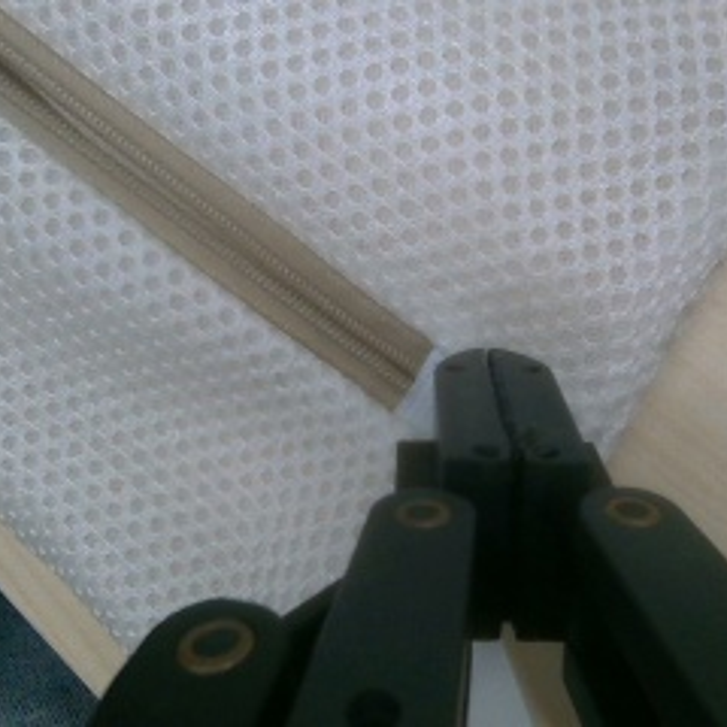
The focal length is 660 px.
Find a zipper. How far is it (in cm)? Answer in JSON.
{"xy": [95, 134], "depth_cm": 11.6}
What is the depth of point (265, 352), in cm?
10.9
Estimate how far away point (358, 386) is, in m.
0.108
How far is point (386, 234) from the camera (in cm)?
10.9
